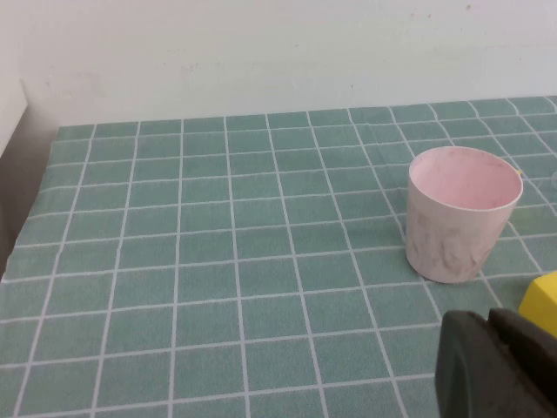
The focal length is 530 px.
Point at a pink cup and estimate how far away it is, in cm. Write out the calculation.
Pixel: (465, 191)
Edge pixels: (461, 281), (467, 148)
Size in pixels = √((467 − 461)² + (281 − 148)²) = 133 px
Physical size ≈ 10.4 cm
Depth = focal length × physical size ÷ size in pixels = 530 × 10.4 ÷ 133 = 41.4 cm
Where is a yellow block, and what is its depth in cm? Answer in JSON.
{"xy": [538, 306], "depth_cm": 37.4}
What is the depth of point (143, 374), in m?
0.357
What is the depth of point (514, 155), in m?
0.567
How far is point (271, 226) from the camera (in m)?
0.476
